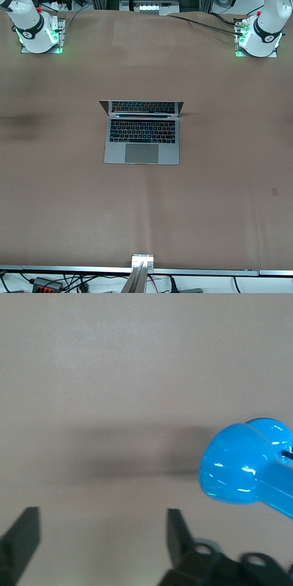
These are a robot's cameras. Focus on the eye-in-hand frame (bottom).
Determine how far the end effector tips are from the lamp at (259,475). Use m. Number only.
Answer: 0.236
